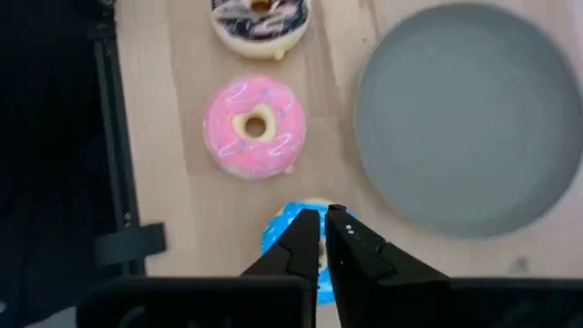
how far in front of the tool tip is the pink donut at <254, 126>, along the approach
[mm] 147 millimeters in the pointing direction.
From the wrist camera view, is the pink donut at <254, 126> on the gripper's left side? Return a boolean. true
